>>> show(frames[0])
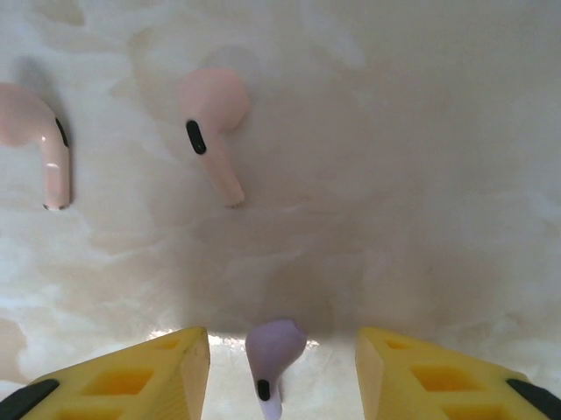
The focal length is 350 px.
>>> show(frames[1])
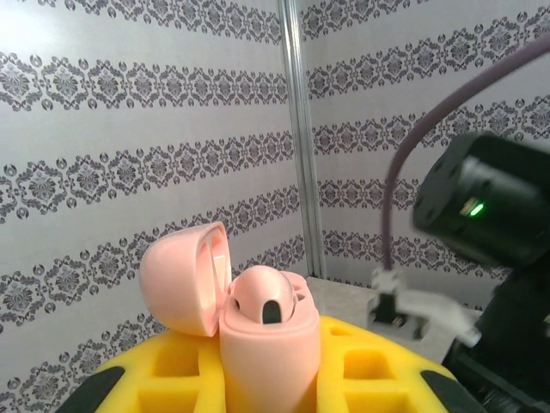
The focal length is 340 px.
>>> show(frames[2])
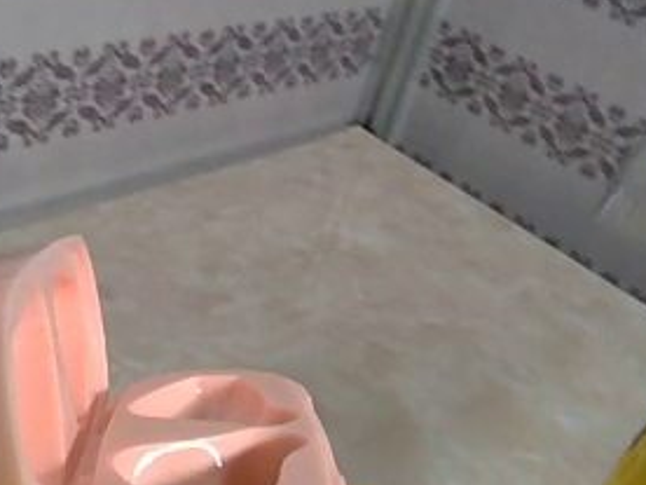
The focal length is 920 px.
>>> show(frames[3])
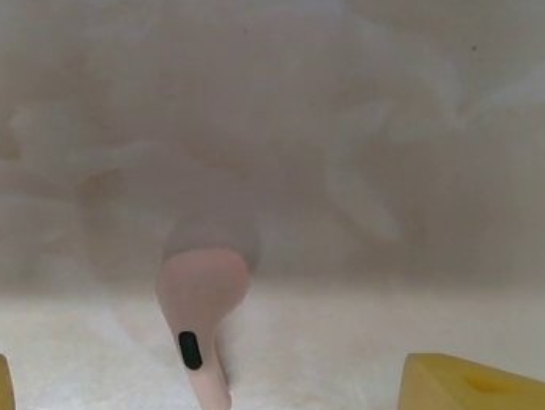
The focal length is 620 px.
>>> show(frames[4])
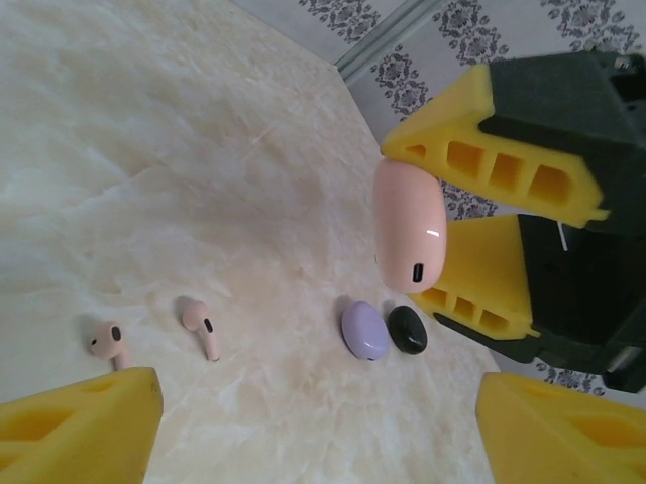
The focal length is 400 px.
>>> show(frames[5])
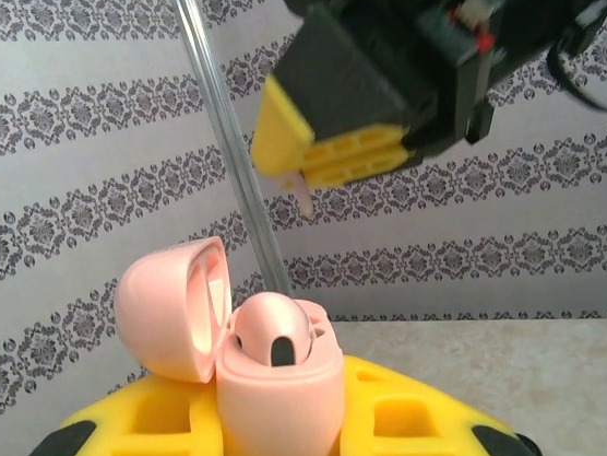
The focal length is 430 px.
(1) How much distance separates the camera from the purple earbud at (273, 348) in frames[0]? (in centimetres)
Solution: 8.8
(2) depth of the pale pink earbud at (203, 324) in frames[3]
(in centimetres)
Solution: 10.8
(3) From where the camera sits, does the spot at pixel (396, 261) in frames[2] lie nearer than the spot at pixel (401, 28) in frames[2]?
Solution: Yep.
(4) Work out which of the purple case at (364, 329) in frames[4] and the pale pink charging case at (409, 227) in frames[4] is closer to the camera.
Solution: pale pink charging case
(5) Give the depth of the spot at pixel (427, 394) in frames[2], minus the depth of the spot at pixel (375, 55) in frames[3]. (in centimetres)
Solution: 47.2
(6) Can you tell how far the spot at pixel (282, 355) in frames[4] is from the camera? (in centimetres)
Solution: 25.7
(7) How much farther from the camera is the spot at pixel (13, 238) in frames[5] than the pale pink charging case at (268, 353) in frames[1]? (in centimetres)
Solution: 43.0
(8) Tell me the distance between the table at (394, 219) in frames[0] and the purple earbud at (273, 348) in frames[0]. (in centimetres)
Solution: 4.6
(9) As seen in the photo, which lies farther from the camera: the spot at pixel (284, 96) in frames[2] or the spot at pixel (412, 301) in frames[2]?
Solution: spot at pixel (284, 96) in frames[2]
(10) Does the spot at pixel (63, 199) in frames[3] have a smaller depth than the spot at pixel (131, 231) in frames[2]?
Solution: Yep.
